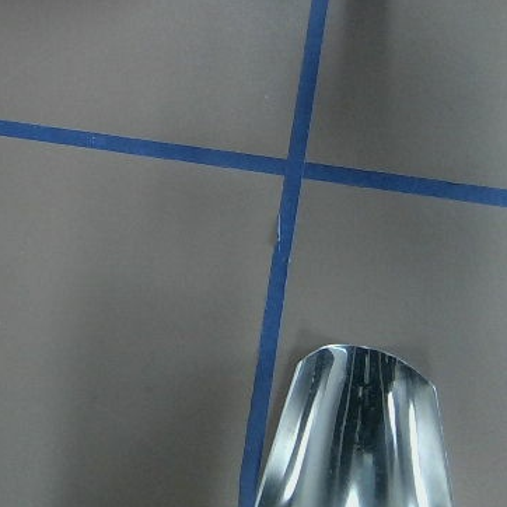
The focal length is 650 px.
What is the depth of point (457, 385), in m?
0.35
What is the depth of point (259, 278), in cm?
37.3
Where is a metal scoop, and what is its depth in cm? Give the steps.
Position in the image: (357, 455)
Opposite edges: (276, 433), (441, 433)
Size in pixels = 441 − 276 = 165 px
Physical size ≈ 8.5 cm
Distance from the camera = focal length × physical size / size in pixels = 650 × 8.5 / 165 = 33.5 cm
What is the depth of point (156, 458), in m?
0.36
